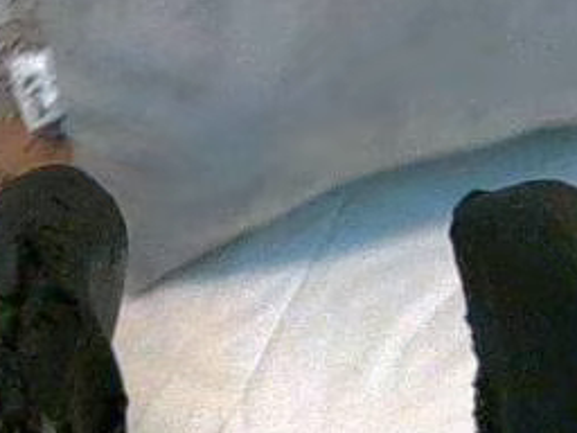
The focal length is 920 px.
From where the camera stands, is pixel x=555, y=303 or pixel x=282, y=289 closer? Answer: In the depth comparison of pixel x=555, y=303 and pixel x=282, y=289, the closer one is pixel x=555, y=303.
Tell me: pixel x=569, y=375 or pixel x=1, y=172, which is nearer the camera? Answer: In the depth comparison of pixel x=569, y=375 and pixel x=1, y=172, the closer one is pixel x=569, y=375.
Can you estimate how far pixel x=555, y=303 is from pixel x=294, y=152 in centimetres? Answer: The actual distance between pixel x=294, y=152 and pixel x=555, y=303 is close to 27.4 cm.
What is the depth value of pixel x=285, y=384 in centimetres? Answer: In camera coordinates, pixel x=285, y=384 has a depth of 31.8 cm.
